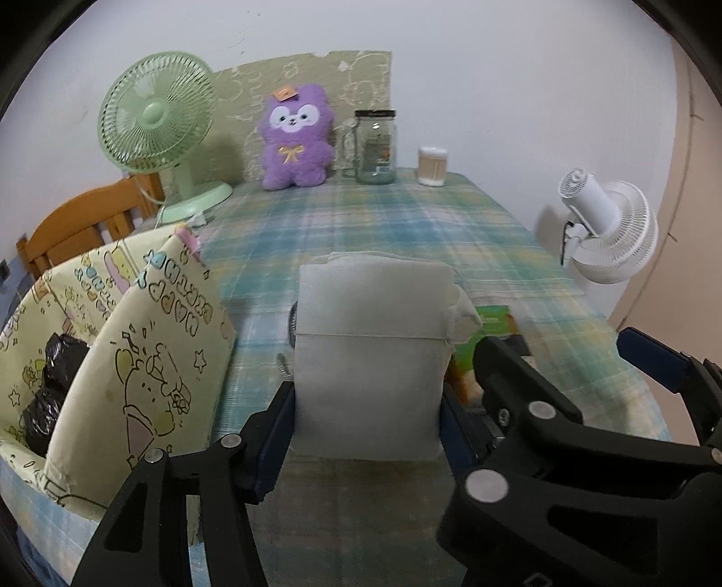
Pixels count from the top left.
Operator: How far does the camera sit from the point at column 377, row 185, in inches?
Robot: Roughly 18.1 in
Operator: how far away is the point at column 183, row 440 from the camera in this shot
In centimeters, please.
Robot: Roughly 10.4 cm
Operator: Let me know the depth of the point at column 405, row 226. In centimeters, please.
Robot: Roughly 32.9 cm
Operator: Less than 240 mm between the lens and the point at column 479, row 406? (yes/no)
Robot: Yes
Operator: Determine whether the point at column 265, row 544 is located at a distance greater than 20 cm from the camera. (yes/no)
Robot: No
